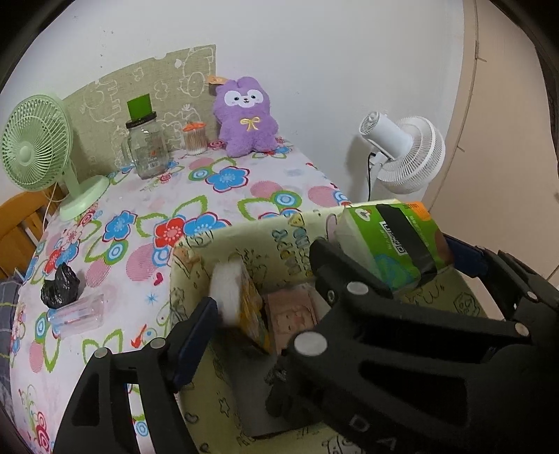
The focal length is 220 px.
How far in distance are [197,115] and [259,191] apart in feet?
1.102

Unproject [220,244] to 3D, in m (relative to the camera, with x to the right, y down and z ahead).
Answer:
(-0.043, 0.000, 0.147)

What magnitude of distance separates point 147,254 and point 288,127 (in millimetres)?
535

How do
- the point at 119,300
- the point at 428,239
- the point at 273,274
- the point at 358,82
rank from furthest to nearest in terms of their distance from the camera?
1. the point at 358,82
2. the point at 119,300
3. the point at 273,274
4. the point at 428,239

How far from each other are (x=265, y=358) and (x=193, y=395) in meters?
0.093

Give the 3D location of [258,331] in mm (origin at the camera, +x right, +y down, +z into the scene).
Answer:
(-18, 66, 152)

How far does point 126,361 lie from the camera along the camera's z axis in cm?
6.0

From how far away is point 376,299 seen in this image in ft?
0.197

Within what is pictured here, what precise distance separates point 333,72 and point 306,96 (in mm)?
125

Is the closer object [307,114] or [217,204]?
[217,204]

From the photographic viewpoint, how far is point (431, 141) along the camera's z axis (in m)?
0.452

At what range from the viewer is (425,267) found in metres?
0.100

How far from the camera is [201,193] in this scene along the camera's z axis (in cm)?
34.8

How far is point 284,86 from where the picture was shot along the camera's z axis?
0.484m

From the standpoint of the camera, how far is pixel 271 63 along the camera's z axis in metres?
0.423

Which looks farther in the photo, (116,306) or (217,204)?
(217,204)

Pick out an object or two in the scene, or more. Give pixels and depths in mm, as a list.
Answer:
- bin (196, 251): 143 mm

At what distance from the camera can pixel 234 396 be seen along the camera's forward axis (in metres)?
0.142
